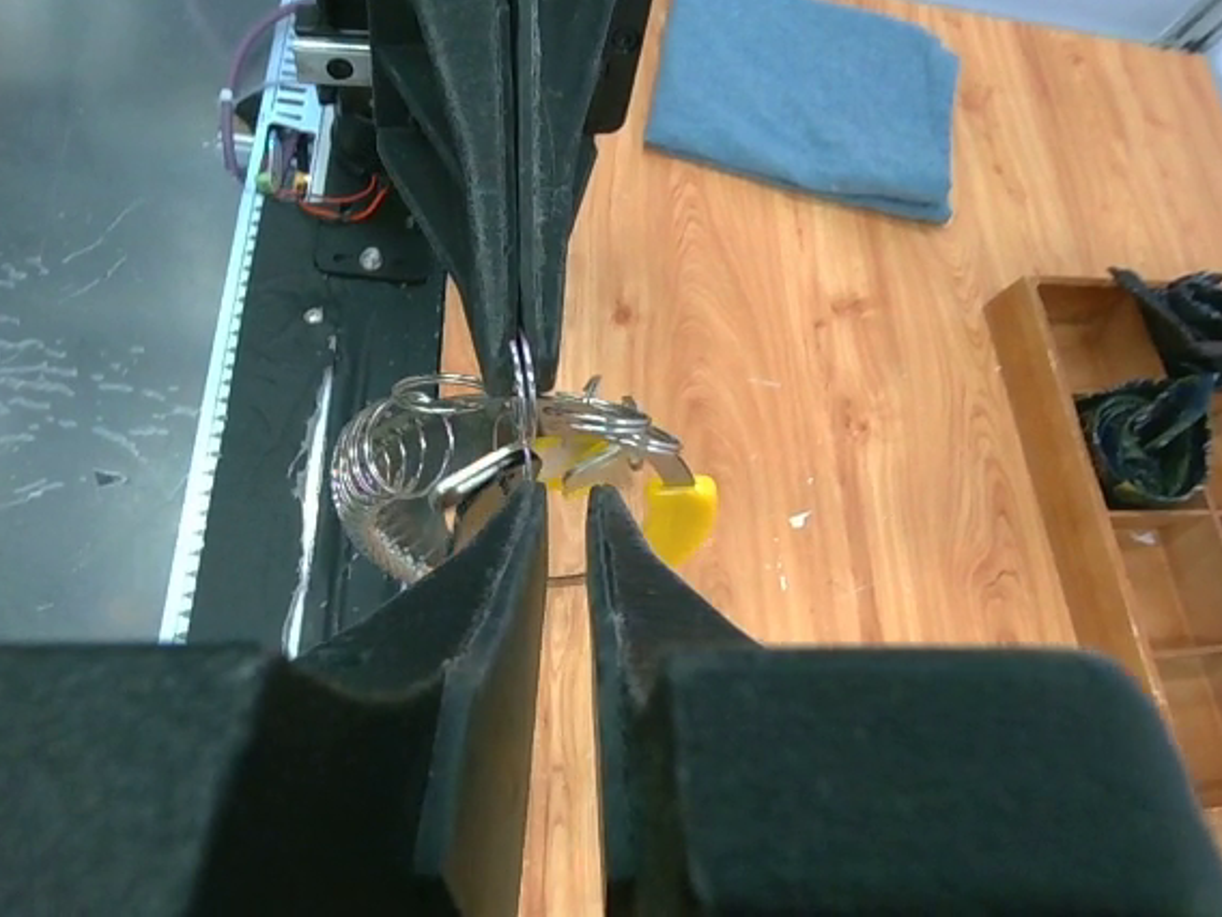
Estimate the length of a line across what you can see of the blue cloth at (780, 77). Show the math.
Actual size ≈ 23.6 cm
Edges: (663, 45), (949, 124)
Size in the image = sqrt((949 - 663)^2 + (124 - 45)^2) = 297 px
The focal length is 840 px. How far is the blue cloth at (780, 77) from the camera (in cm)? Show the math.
Distance from the camera = focal length * actual size / size in the image = 840 * 23.6 / 297 = 66.7 cm
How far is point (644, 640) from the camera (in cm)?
8.0
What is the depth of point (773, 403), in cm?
55.4
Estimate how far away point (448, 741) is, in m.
0.062
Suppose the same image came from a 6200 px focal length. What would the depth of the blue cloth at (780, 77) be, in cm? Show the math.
Distance from the camera = focal length * actual size / size in the image = 6200 * 23.6 / 297 = 492.7 cm
